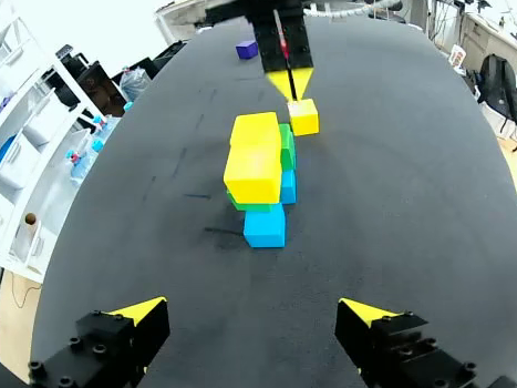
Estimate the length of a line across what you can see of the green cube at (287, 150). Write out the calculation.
Physical size ≈ 4.1 cm
Opposite edges: (286, 123), (288, 170)
Apparent size = √((288 - 286)² + (170 - 123)²) = 47 px
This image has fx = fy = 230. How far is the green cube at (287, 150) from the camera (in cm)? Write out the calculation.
Depth = focal length × physical size / apparent size = 230 × 4.1 / 47 = 20.1 cm
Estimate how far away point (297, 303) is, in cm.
18.2
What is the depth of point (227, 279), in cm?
20.5
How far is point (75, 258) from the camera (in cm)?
26.2
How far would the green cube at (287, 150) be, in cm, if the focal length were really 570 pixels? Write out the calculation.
Depth = focal length × physical size / apparent size = 570 × 4.1 / 47 = 49.7 cm
